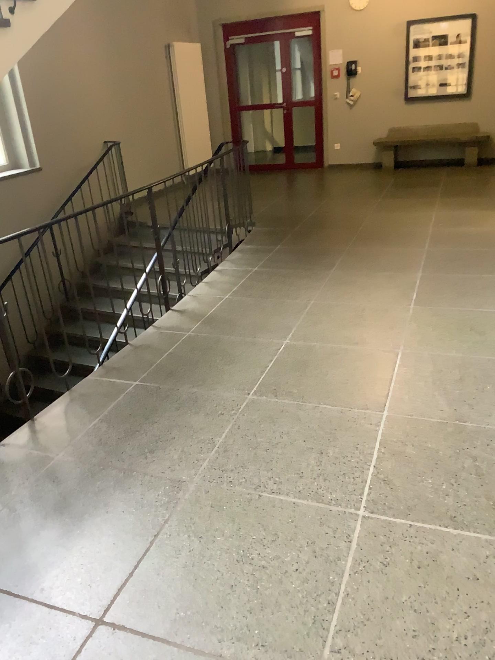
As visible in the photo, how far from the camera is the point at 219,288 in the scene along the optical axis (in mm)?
4371

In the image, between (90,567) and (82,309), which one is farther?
(82,309)

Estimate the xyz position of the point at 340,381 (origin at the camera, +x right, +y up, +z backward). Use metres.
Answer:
(0.50, -0.31, -2.91)

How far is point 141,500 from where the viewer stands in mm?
2184

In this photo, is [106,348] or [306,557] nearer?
[306,557]

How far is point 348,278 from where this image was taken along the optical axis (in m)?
4.36

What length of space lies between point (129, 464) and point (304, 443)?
0.78 m

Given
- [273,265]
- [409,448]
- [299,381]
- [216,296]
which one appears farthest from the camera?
[273,265]

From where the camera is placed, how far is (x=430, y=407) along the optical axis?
8.54 ft

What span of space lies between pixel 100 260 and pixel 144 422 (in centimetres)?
127

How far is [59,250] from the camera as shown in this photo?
2.98m

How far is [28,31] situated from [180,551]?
3.42 metres

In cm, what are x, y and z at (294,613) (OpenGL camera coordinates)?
(14, -88, -166)

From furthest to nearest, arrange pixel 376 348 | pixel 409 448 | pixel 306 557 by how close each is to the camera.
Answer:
pixel 376 348 > pixel 409 448 > pixel 306 557

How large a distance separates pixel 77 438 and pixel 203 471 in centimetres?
69

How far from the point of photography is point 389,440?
2402 millimetres

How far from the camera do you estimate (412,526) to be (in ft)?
6.34

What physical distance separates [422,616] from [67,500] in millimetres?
1391

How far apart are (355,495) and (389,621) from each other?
21.2 inches

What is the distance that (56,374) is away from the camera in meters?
2.96

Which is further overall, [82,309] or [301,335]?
[301,335]

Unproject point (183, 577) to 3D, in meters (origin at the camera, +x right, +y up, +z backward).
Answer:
(-0.21, -0.85, -1.82)

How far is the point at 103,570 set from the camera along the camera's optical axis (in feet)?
6.16
